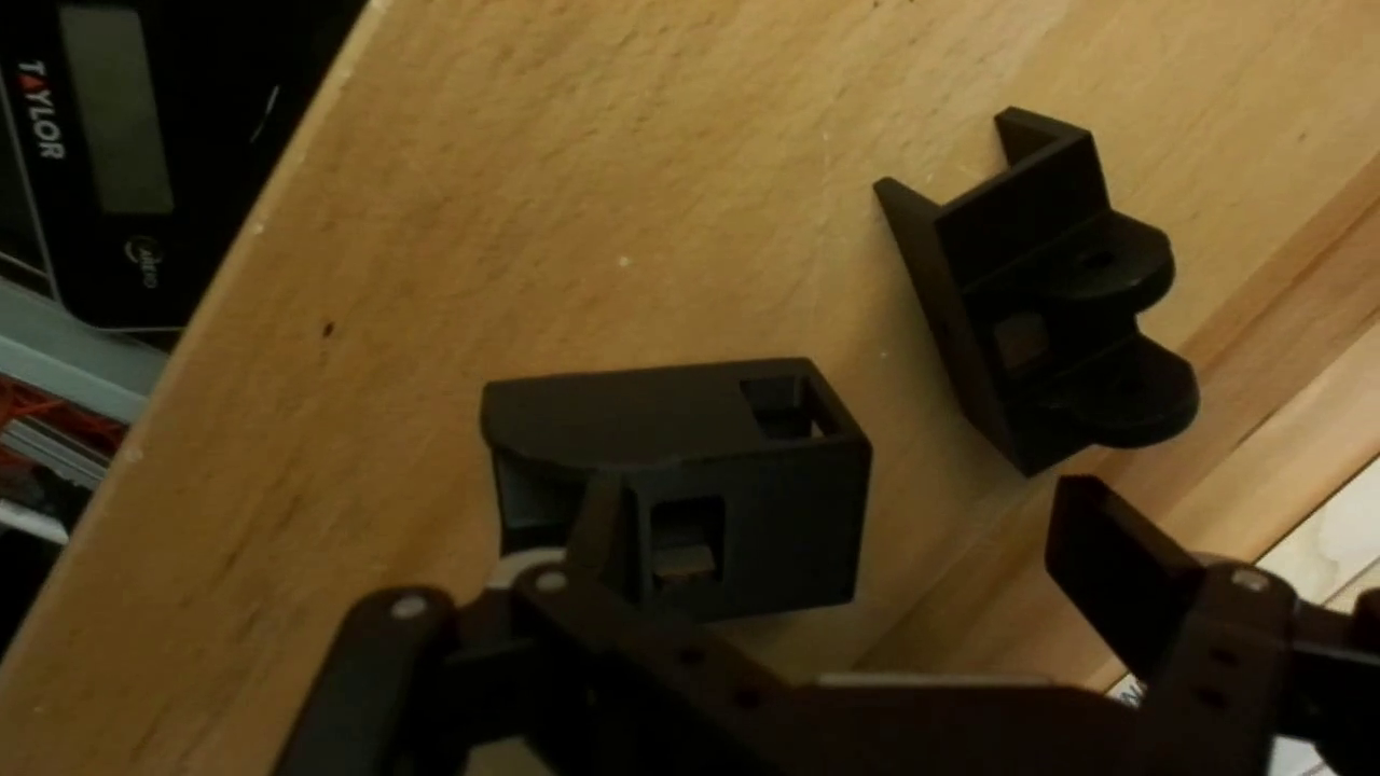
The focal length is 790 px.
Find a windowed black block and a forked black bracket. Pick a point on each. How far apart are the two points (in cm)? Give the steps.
Windowed black block: pixel (711, 463), depth ≈ 16.5 cm
Forked black bracket: pixel (1045, 291), depth ≈ 15.3 cm
Offset across the image ≈ 7.3 cm
Depth offset = 16.5 - 15.3 = 1.2 cm
Total distance = sqrt(offset across the image^2 + depth offset^2) = sqrt(7.3^2 + 1.2^2) = 7.4 cm
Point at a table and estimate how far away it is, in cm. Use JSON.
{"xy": [592, 238], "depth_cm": 17.5}
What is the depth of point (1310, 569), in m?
0.261
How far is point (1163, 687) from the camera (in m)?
0.087
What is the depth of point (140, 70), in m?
0.241
